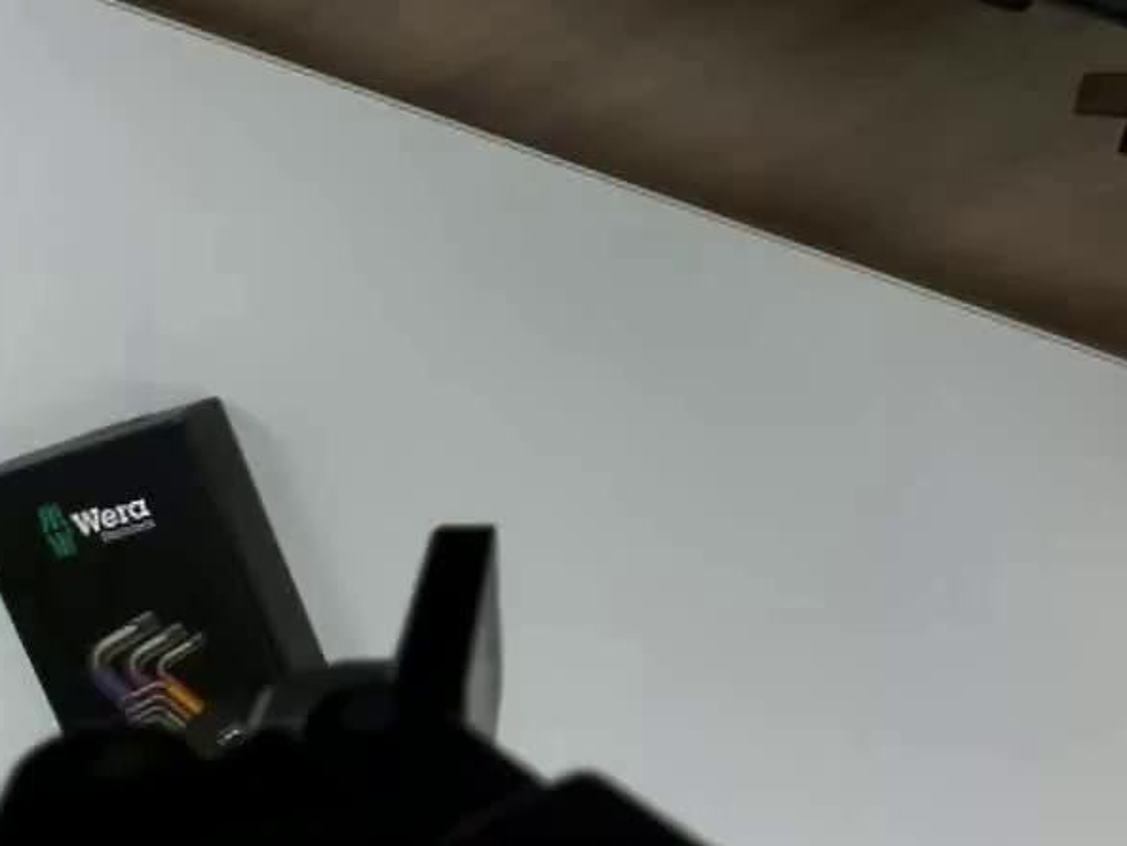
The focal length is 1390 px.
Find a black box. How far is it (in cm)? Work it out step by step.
Pixel: (118, 521)
Opposite edges: (22, 639), (275, 539)
Apparent size = sqrt((275 - 22)^2 + (639 - 539)^2) = 272 px
Physical size: about 10.2 cm
Distance from the camera = focal length * physical size / apparent size = 1390 * 10.2 / 272 = 52.1 cm
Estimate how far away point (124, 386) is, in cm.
52.8
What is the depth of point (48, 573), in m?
0.52
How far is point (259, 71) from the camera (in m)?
0.49
